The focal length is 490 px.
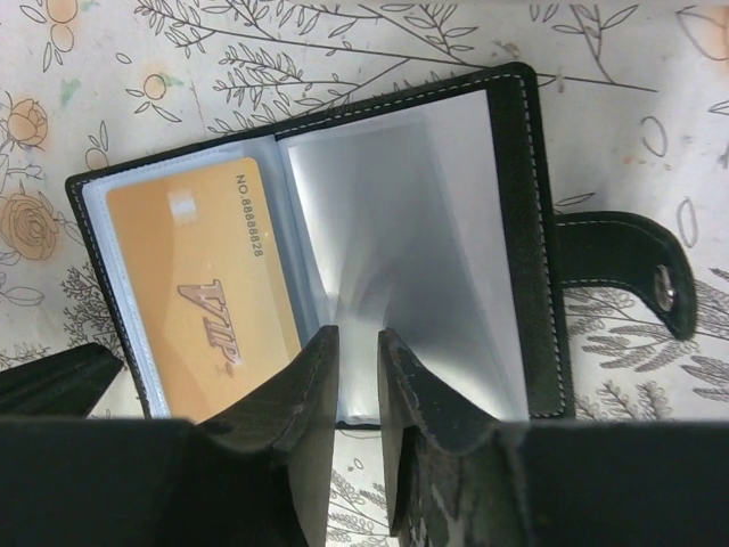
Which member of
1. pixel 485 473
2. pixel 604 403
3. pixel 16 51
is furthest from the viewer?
pixel 16 51

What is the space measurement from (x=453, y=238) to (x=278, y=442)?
0.091 metres

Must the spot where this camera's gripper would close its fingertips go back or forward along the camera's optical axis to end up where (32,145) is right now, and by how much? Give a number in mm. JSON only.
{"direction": "forward", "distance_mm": 31}

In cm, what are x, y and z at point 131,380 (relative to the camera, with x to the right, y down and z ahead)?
(-9.4, 4.3, 19.5)

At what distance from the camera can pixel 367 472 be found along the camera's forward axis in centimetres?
17.6

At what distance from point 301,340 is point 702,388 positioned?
0.385 feet

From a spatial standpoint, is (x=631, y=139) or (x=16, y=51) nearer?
(x=631, y=139)

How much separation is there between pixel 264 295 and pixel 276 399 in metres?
0.066

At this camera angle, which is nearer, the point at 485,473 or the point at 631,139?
the point at 485,473

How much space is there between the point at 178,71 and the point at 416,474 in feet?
0.482

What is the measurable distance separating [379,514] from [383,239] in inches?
4.05

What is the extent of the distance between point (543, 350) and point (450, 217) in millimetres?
48

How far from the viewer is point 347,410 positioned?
0.553 ft

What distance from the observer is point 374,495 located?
177mm

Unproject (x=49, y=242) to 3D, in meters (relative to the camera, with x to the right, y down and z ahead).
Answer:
(-0.123, -0.012, 0.189)

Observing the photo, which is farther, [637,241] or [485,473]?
[637,241]

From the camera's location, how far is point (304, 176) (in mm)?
150

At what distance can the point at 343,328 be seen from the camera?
160 mm

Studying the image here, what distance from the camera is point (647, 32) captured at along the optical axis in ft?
0.401

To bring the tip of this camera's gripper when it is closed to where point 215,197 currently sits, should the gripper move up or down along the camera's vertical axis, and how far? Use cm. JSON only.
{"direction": "up", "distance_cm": 4.3}

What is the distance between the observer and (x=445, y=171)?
0.138 m

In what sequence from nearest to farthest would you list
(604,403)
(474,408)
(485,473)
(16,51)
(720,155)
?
(485,473)
(474,408)
(720,155)
(604,403)
(16,51)

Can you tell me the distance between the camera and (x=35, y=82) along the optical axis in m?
0.173

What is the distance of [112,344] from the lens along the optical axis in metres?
0.193

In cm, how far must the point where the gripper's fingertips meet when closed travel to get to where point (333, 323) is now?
1.4

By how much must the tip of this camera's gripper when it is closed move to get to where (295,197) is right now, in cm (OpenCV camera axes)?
(-1.9, -4.3, 0.3)

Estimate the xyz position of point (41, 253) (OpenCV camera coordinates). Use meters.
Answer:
(-0.128, -0.008, 0.192)
